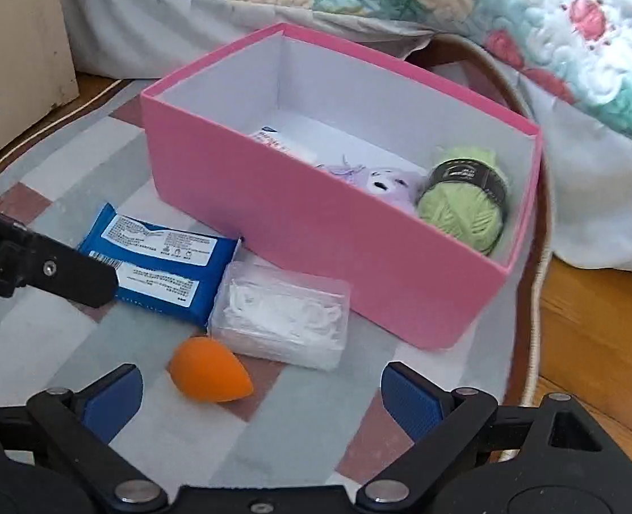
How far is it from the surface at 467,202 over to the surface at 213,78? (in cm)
23.8
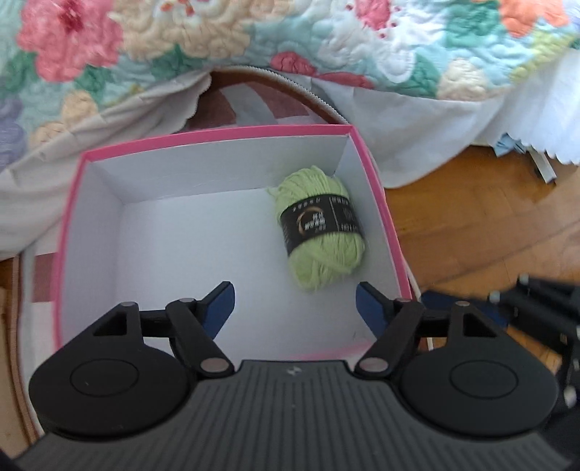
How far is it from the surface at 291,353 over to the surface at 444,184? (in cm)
34.1
